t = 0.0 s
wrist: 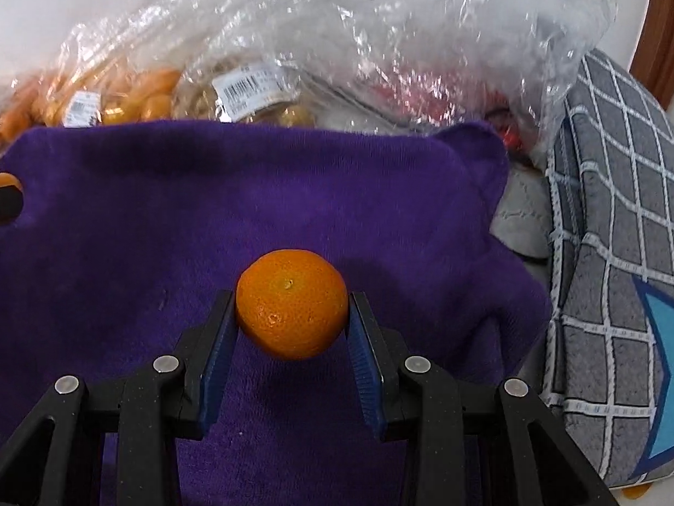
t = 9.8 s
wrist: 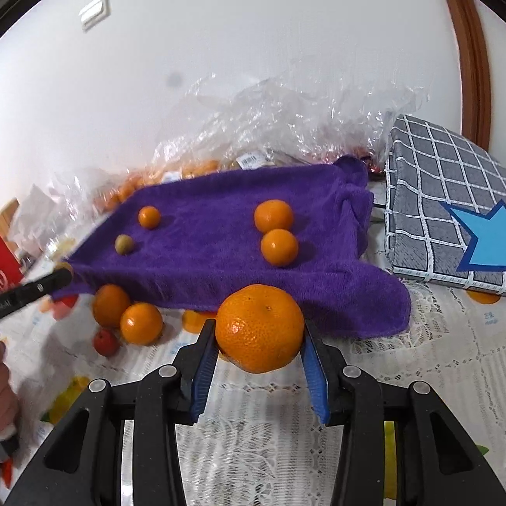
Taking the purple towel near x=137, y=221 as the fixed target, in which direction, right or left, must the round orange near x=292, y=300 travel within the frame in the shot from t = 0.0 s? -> Left.
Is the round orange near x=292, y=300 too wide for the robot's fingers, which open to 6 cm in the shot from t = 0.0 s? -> No.
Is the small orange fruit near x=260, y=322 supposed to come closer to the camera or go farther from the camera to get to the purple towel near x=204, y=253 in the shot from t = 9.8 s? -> Farther.
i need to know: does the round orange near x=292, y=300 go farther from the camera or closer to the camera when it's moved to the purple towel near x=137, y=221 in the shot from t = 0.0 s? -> Farther.
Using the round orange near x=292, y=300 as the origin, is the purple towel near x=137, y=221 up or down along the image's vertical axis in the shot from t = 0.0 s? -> Up.
